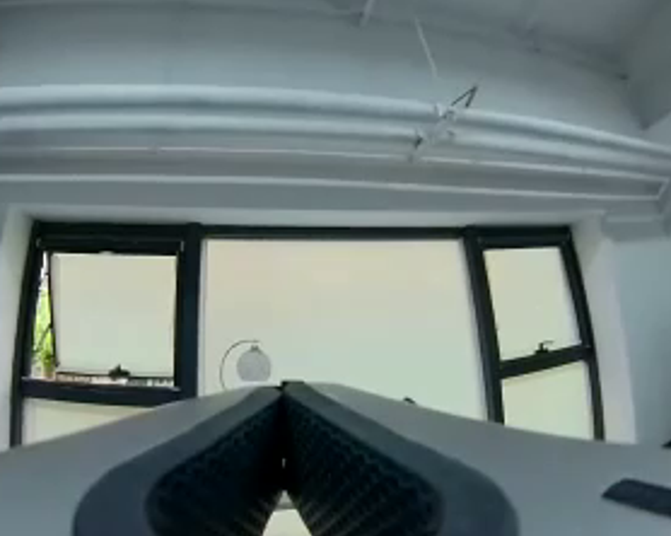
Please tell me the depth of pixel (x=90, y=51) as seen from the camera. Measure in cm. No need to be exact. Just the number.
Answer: 147
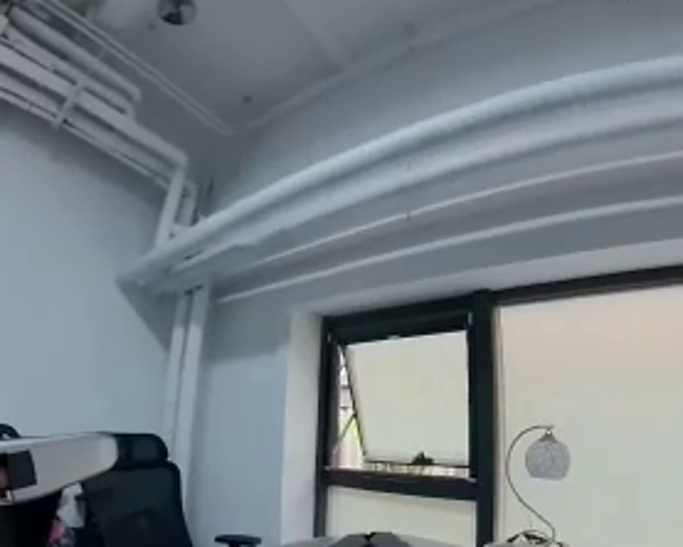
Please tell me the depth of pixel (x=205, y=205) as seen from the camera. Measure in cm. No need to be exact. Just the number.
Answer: 263
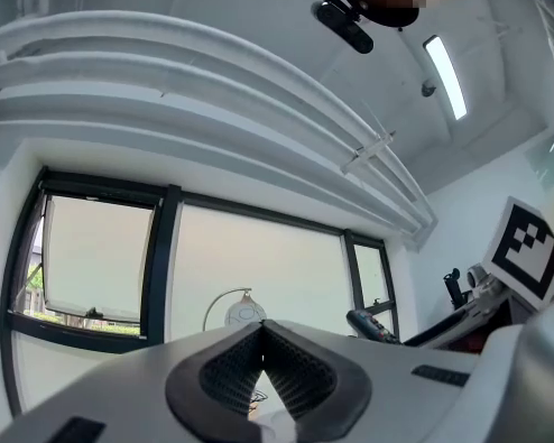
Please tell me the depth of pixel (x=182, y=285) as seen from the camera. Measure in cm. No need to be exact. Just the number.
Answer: 79
